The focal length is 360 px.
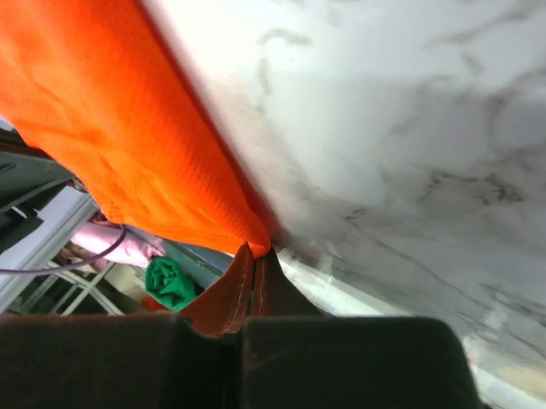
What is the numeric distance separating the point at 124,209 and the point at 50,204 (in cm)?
71.8

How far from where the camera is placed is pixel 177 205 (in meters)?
0.142

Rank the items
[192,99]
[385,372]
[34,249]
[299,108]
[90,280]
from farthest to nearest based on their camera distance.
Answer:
[90,280] > [34,249] > [192,99] > [299,108] > [385,372]

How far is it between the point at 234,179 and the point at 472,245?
0.062 m

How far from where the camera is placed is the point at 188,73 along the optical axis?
7.3cm

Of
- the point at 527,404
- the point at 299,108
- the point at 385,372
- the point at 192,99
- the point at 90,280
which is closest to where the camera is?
the point at 385,372

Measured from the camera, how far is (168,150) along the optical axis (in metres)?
0.085

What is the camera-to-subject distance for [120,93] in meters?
0.076

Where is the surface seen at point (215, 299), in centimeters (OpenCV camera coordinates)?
(-1.5, 2.4, 8.9)

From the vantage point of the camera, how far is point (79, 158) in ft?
0.524

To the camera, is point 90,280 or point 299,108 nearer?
point 299,108

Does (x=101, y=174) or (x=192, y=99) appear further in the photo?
(x=101, y=174)

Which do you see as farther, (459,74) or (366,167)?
(366,167)

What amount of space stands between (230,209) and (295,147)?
0.038m

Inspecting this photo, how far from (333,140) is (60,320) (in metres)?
0.047

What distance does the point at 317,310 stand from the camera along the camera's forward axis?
0.081m

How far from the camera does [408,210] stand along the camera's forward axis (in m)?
0.065

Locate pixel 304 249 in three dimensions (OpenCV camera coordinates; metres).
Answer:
(0.011, 0.016, 0.124)

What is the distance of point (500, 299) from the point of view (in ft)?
0.235

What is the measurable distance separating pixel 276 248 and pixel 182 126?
0.250 ft

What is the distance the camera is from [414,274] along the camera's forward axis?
8.6cm

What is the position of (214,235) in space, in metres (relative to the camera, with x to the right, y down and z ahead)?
(-0.025, 0.013, 0.148)

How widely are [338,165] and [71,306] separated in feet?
9.619
